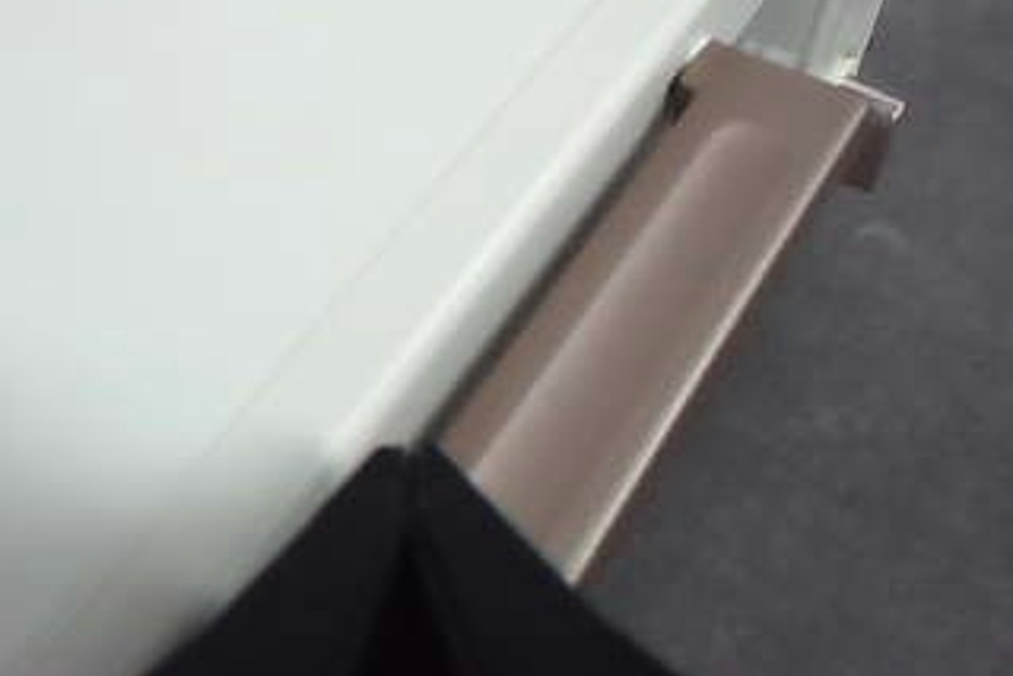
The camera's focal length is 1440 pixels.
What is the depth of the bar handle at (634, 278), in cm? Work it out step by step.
Real span ≈ 2.3 cm
Endpoints: (582, 243), (726, 341)
Apparent span = √((726 − 582)² + (341 − 243)²) = 174 px
Depth = focal length × real span ÷ apparent span = 1440 × 2.3 ÷ 174 = 19.0 cm
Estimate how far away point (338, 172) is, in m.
0.18
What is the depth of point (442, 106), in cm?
19.3
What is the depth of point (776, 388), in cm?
41.1
